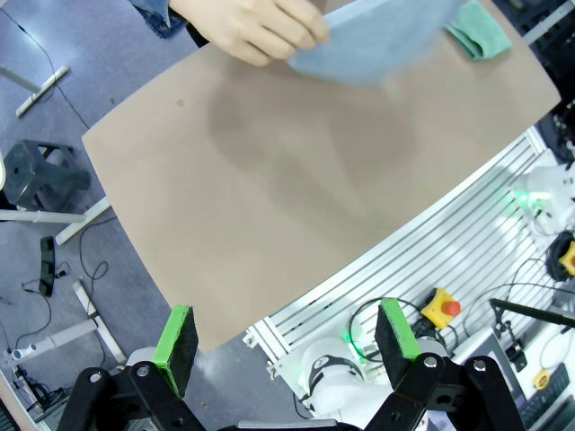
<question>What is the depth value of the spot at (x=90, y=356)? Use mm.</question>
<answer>Around 1541 mm.</answer>
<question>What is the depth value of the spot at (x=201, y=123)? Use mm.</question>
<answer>Around 675 mm.</answer>
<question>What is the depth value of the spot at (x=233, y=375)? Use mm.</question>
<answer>Around 1545 mm.</answer>
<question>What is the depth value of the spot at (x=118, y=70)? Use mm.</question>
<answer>Around 1606 mm.</answer>
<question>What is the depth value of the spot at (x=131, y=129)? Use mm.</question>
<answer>Around 678 mm.</answer>
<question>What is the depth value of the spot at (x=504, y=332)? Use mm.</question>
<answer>Around 768 mm.</answer>
